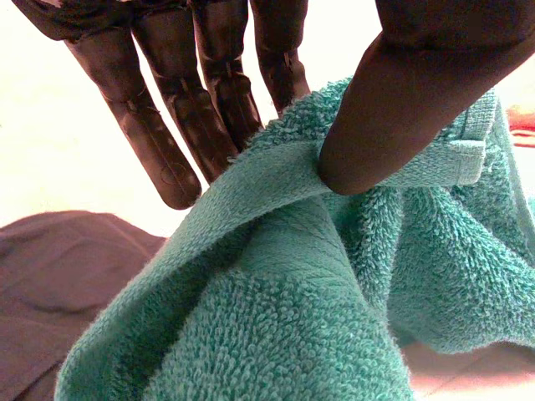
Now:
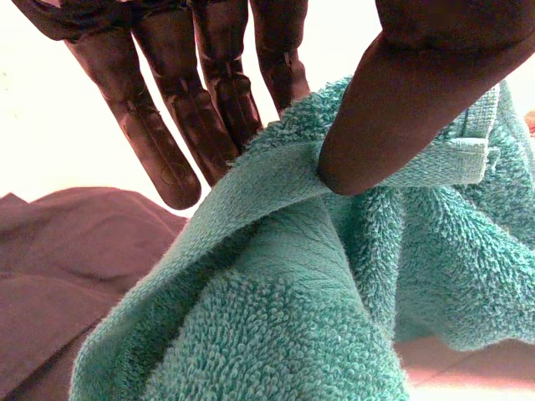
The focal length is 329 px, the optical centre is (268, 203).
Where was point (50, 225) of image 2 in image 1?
[12, 256]
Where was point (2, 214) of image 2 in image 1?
out of view
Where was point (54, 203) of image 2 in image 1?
[17, 232]
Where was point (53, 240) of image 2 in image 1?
[15, 272]
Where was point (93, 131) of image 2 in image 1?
[66, 152]
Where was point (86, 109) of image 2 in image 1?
[58, 130]
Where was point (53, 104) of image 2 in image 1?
[22, 125]
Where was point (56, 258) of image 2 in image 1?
[18, 292]
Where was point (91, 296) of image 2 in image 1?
[55, 332]
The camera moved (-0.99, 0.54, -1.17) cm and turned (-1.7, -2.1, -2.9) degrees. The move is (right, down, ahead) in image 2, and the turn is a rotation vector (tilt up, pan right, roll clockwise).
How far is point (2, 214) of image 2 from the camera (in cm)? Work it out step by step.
In image 1: out of view, so can't triangulate
Depth ≈ 26.3 cm
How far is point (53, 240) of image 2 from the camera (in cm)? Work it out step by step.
In image 1: (15, 272)
Lens distortion: small
With the camera's turn undone = (15, 272) rotated by (1.7, 2.1, 2.9) degrees = (32, 248)
Shift in x = 32 - 53 = -21 px
Pixels from centre = 32 - 268 = -236 px
Depth = (focal length · move right - pixels from centre · move ahead) / shift = (329 · (-0.99) - (-236) · (-1.17)) / (-21) = (-325.71 - 276.12) / (-21) = -601.83 / (-21) = 28.7 cm
